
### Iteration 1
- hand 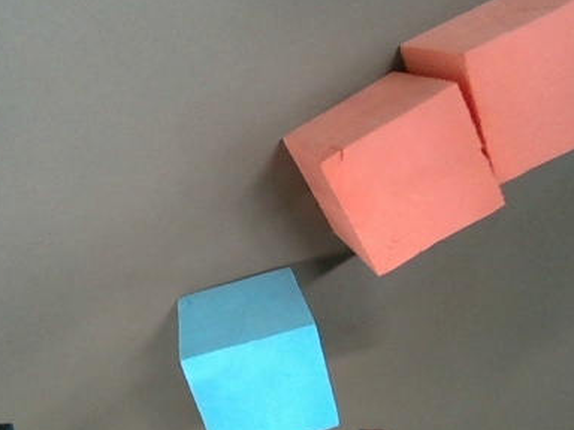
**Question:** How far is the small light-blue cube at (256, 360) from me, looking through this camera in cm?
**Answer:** 25.0

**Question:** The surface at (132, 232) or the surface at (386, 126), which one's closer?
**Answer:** surface at (386, 126)

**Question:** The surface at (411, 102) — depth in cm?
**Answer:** 23.9

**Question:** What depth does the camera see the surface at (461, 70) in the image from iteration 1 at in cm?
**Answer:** 23.7


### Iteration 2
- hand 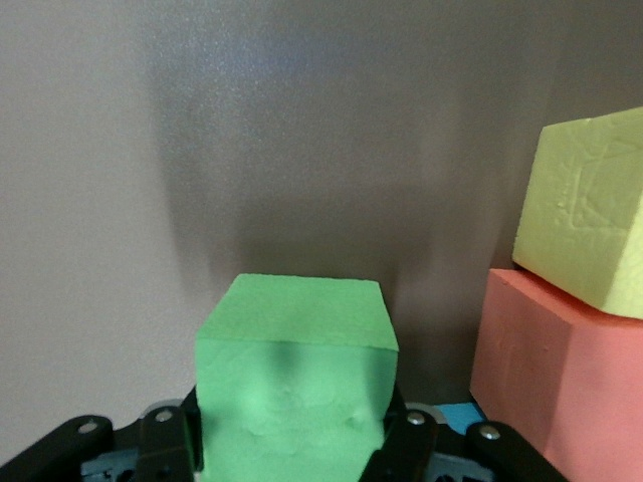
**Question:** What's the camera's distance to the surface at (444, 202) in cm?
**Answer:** 16.5

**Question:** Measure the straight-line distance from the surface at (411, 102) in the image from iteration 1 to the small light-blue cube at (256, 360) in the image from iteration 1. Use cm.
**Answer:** 12.5

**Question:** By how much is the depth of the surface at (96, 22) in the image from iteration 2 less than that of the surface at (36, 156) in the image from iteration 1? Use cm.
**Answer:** 11.0


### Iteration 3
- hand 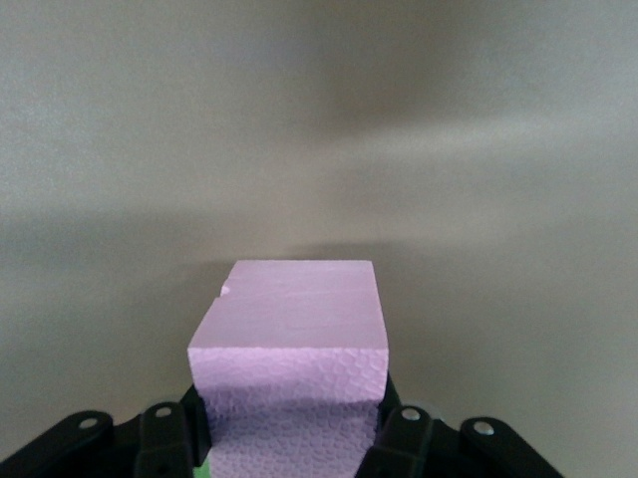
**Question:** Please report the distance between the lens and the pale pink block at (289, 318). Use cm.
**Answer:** 13.4

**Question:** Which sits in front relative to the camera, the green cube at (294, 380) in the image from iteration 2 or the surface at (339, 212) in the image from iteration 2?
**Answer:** green cube at (294, 380) in the image from iteration 2

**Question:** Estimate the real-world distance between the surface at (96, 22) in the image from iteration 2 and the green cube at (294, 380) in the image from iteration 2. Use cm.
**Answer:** 14.8


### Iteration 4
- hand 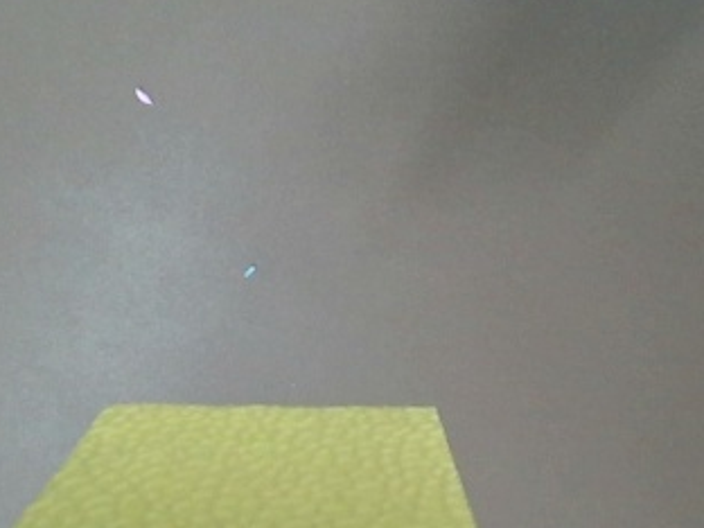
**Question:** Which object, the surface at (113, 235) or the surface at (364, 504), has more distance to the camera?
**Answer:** surface at (113, 235)

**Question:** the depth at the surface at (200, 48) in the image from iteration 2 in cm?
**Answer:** 14.8

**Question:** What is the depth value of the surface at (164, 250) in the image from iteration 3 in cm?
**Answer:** 21.0

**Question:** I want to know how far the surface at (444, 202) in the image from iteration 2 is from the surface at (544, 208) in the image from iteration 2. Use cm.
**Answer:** 3.8

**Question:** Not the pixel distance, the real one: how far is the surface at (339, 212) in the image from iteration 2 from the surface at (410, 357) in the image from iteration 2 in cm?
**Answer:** 7.6

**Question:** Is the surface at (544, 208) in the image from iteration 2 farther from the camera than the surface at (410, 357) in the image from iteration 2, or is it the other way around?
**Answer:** surface at (410, 357) in the image from iteration 2

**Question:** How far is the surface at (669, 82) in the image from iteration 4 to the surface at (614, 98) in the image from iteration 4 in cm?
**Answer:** 2.3

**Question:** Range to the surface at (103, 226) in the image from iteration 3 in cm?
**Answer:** 20.2

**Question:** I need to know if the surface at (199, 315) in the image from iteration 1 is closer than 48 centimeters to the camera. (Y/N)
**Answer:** Y

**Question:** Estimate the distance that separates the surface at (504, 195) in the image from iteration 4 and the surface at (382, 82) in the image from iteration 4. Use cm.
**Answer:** 7.4

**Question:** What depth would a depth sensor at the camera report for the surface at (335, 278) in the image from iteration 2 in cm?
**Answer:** 17.0

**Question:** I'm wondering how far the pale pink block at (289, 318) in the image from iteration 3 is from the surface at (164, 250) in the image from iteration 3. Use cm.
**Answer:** 10.9

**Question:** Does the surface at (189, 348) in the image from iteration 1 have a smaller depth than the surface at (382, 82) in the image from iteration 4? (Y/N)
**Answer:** Y

